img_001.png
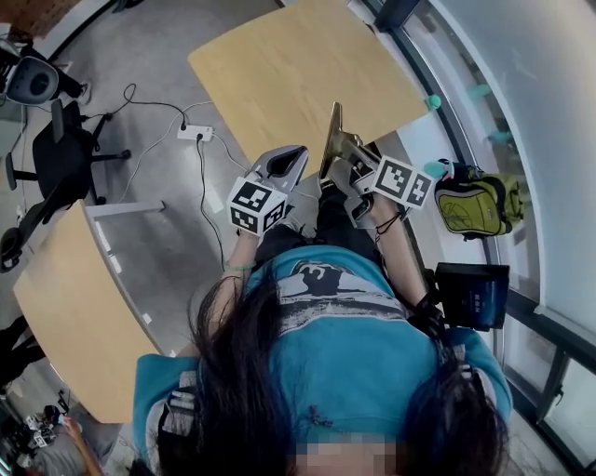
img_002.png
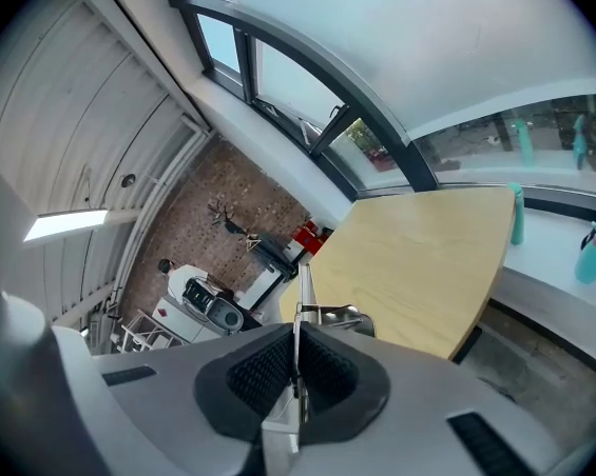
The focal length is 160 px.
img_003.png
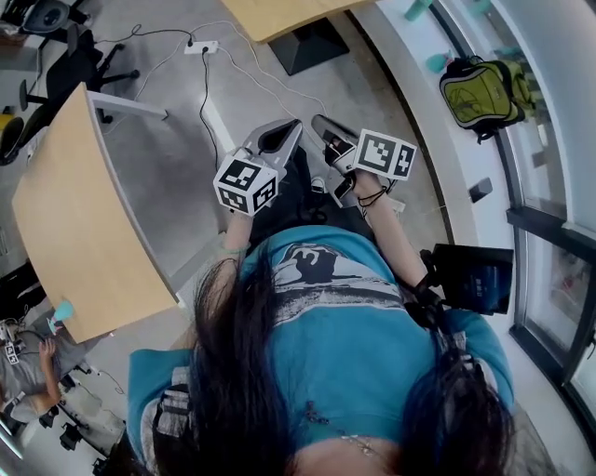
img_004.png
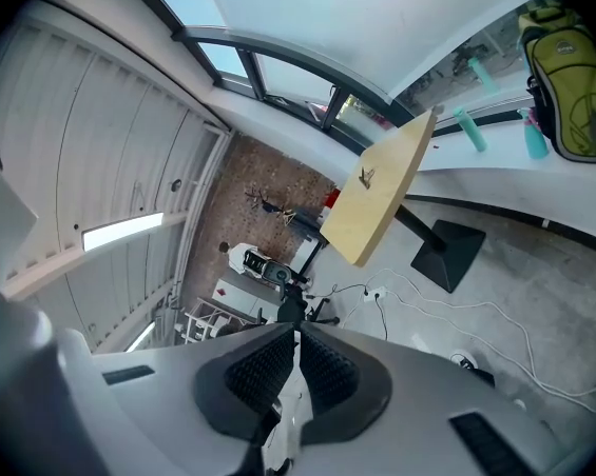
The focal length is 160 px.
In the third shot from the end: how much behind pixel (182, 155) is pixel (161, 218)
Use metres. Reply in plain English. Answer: The gap is 0.47 meters.
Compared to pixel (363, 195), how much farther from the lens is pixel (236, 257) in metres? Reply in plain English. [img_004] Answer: I'd say 1.80 meters.
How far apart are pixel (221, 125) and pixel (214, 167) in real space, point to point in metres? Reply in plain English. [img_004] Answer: About 0.80 meters, straight-line.
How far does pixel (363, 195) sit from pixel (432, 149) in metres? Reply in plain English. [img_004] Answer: Around 0.74 meters.
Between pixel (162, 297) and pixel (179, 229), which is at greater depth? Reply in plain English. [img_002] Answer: The farther one is pixel (179, 229).
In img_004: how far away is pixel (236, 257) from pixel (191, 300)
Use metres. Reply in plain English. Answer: Straight line: 2.76 meters.
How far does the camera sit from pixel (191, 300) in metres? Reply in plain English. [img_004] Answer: About 3.76 meters.
